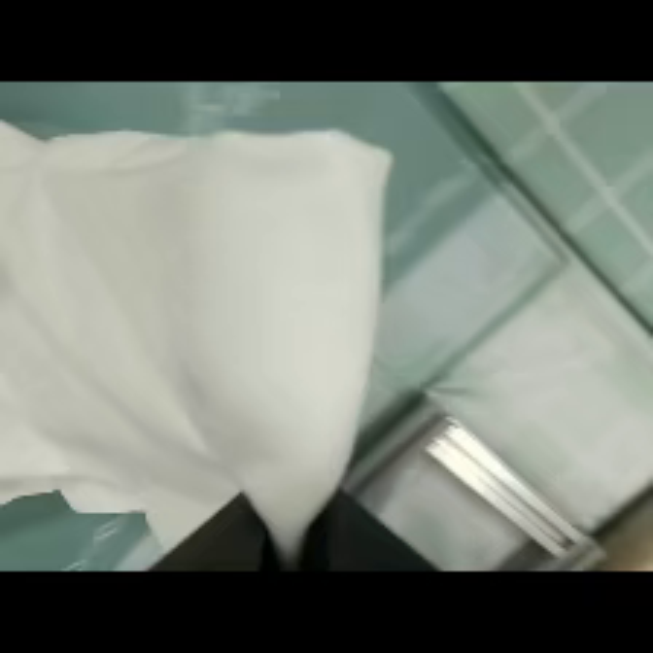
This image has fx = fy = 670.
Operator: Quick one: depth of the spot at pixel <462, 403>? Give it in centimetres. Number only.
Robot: 37.9
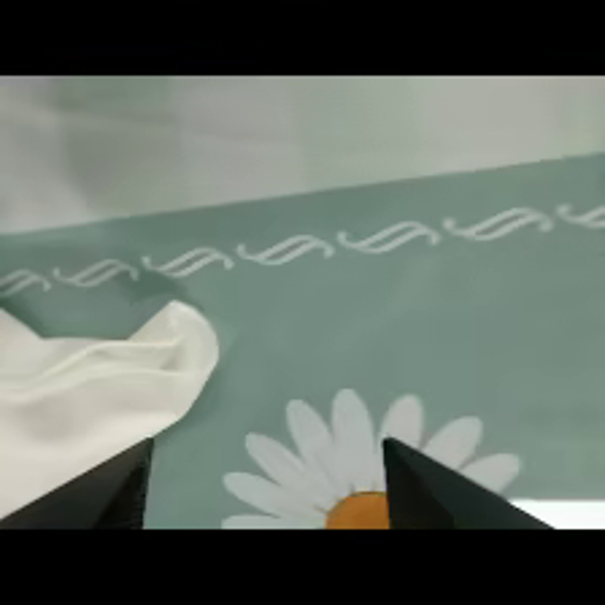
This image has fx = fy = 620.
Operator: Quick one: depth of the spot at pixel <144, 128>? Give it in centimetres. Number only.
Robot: 21.5
